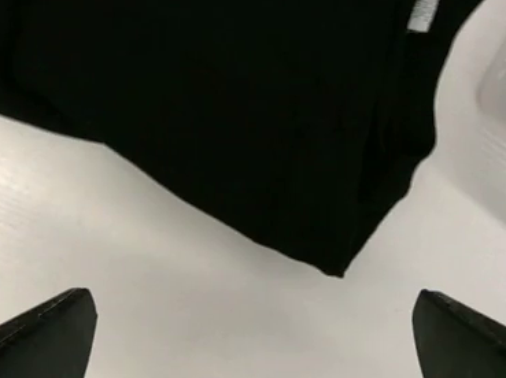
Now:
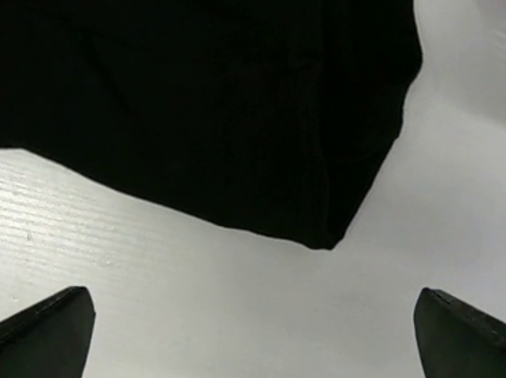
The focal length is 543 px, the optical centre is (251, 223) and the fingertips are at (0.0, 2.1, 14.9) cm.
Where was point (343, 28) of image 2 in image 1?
[386, 104]
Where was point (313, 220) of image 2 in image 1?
[336, 252]
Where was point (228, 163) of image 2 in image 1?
[279, 192]
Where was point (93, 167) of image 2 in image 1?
[164, 173]
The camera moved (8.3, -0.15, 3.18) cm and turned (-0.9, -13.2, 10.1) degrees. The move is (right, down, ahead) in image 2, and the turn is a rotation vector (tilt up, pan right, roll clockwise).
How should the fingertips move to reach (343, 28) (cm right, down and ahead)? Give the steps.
Match in image 1: (386, 104)
Lens distortion: small
Without the rotation = (386, 104) rotated by (0.9, 13.2, -10.1) degrees = (503, 49)
Parallax in x = 503 - 343 = 160 px
Pixels from centre = 503 - 251 = 252 px
Depth = (focal length * move right - pixels from centre * move ahead) / parallax = (543 * 8.3 - 252 * 3.18) / 160 = (4506.9 - 801.36) / 160 = 3705.54 / 160 = 23.2 cm
Right of the camera = (x - centre x) * depth / focal length = (343 - 251) * 23.2 / 543 = 3.9 cm
Down from the camera = (y - centre y) * depth / focal length = (28 - 223) * 23.2 / 543 = -8.3 cm
From the fingertips = (right, down, depth) - fingertips = (3.9, -8.3, 23.2) - (0.0, 2.1, 14.9) = (3.9, -10.4, 8.3) cm
Between the fingers? no
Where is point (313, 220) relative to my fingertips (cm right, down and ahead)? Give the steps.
Match in image 1: (336, 252)
Lens distortion: small
Without the rotation = (336, 252) rotated by (0.9, 13.2, -10.1) degrees = (474, 217)
Parallax in x = 474 - 313 = 161 px
Pixels from centre = 474 - 251 = 223 px
Depth = (focal length * move right - pixels from centre * move ahead) / parallax = (543 * 8.3 - 223 * 3.18) / 161 = (4506.9 - 709.14) / 161 = 3797.76 / 161 = 23.6 cm
Right of the camera = (x - centre x) * depth / focal length = (313 - 251) * 23.6 / 543 = 2.7 cm
Down from the camera = (y - centre y) * depth / focal length = (220 - 223) * 23.6 / 543 = -0.1 cm
From the fingertips = (right, down, depth) - fingertips = (2.7, -0.1, 23.6) - (0.0, 2.1, 14.9) = (2.7, -2.2, 8.7) cm
Between the fingers? no
